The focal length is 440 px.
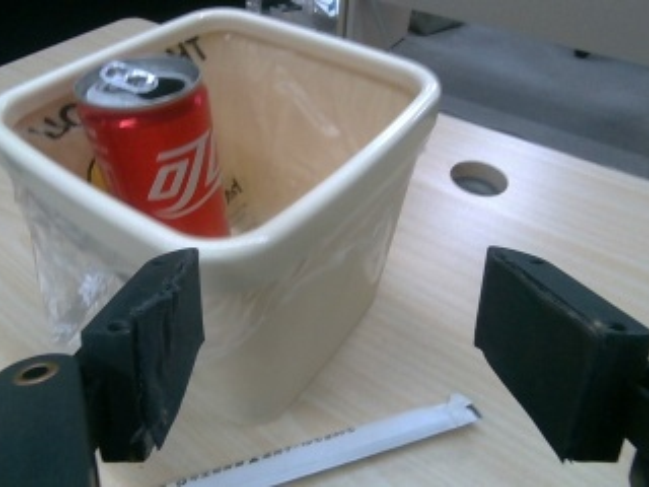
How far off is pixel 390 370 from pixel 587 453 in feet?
0.659

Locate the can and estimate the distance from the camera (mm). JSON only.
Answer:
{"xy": [159, 153], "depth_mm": 181}

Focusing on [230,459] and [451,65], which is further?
[451,65]

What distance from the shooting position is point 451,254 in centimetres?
33.5

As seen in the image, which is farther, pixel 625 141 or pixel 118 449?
pixel 625 141

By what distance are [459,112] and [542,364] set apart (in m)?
1.767

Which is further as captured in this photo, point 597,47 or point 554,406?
point 597,47

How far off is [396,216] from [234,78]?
13.5 centimetres

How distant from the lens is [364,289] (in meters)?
0.259

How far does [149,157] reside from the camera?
181mm

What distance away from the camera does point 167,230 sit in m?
0.130

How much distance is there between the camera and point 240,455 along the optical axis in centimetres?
23.1

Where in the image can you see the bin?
(297, 274)

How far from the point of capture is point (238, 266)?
0.128 metres

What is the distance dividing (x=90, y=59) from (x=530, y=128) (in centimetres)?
171.5

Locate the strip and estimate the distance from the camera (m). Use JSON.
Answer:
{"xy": [347, 445], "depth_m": 0.234}

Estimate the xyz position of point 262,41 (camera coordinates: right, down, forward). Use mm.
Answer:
(-36, -116, 252)

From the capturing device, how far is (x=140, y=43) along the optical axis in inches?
8.90

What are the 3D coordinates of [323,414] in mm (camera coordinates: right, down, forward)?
(-1, 97, 248)

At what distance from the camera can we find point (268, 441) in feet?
0.776
